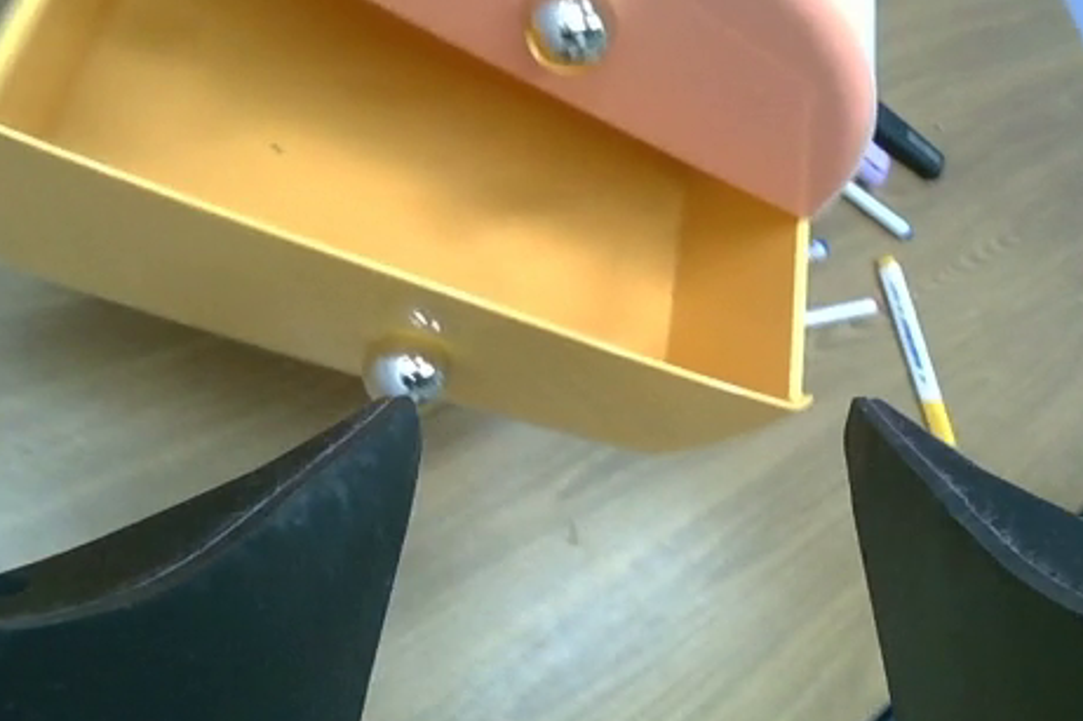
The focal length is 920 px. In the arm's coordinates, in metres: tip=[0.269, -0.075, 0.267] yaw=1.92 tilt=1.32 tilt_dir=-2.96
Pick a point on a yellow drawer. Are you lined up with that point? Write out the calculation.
Yellow drawer: pixel (196, 137)
Going straight down, the gripper lands at: (286, 571)
Error right in the image ≈ -0.065 m
Error up in the image ≈ 0.112 m
Image right, in the arm's axes = (cos(yaw), sin(yaw)) = (cos(1.92), sin(1.92)) = (-0.342, 0.940)
Image up, in the arm's axes = (-sin(yaw), cos(yaw)) = (-0.940, -0.342)
Move = error right * image right + error up * image up = -0.065 * (-0.342, 0.940) + 0.112 * (-0.940, -0.342) = (-0.083, -0.099) m
Goal = tip + move = (0.269, -0.075) + (-0.083, -0.099) = (0.186, -0.174) m
Length of the move = sqrt((-0.083)^2 + (-0.099)^2) = 0.129 m
Lined up (within 0.02 m)? 0.129 >= 0.02, so no
